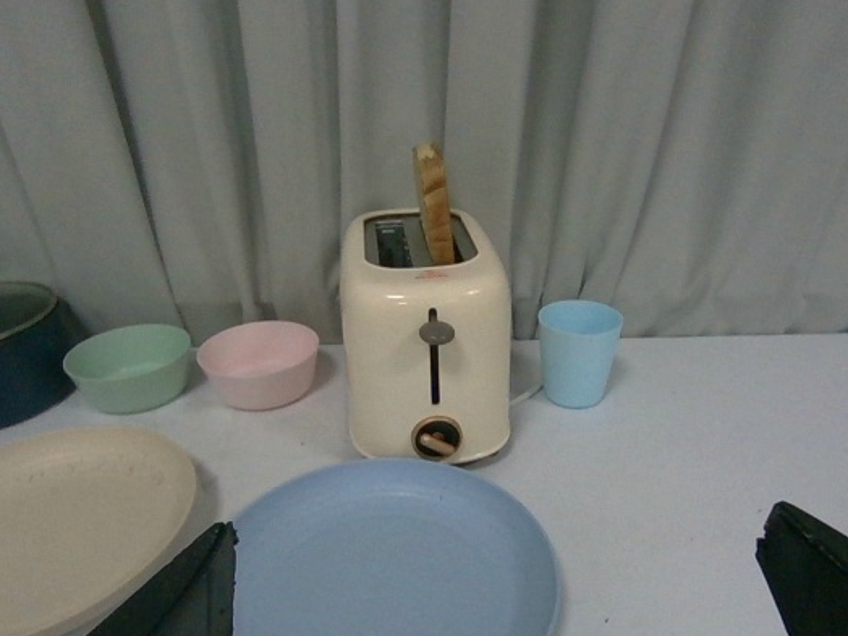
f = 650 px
To stack the light blue cup on top of the toaster, which way across the picture must the light blue cup be moved, right or left? Format: JSON

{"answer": "left"}

If something is placed just right of the light blue cup in the picture, is it on the side of the light blue cup that faces the toaster? Format: JSON

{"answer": "no"}

To tow the beige plate at (x=25, y=542) further from the centre of the photo, which side of it should the rope be tied to, left or right? Format: JSON

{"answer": "left"}

